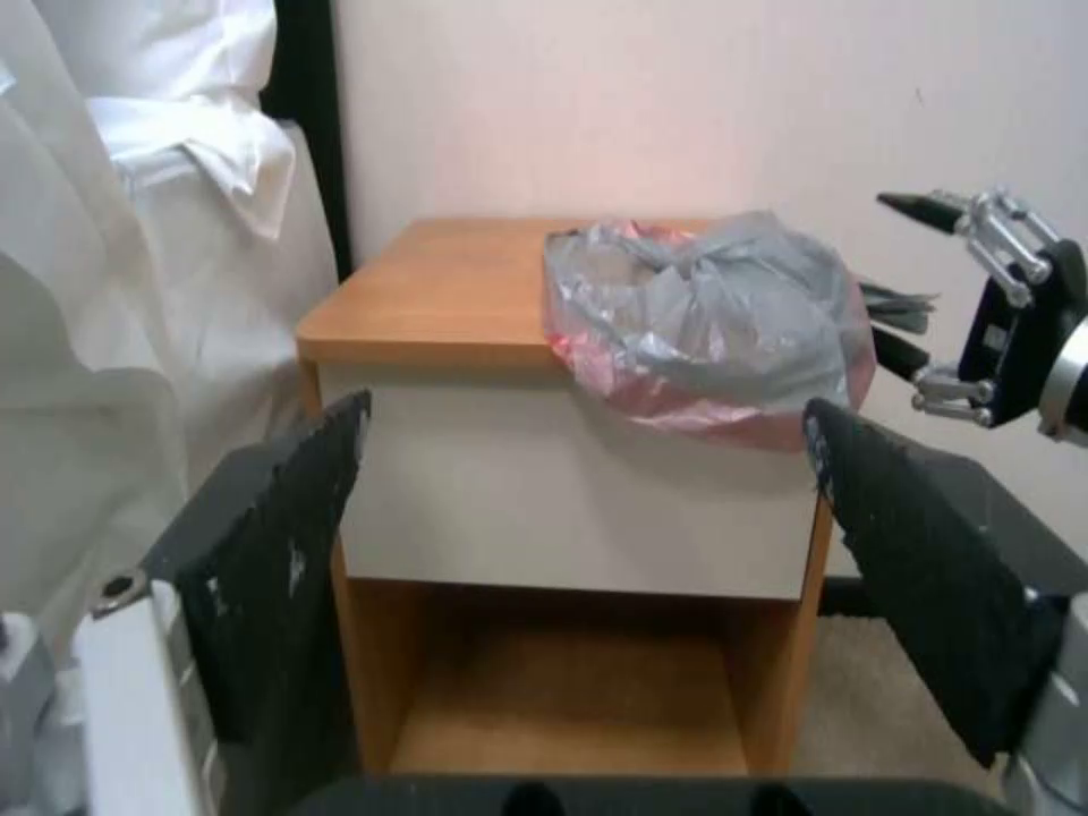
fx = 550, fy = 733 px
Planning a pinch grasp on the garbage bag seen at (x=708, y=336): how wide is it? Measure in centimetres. Probably around 13.5 cm.
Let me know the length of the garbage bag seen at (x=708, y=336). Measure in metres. Roughly 0.200 m at its longest.
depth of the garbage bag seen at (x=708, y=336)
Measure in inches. Close to 11.9 in.
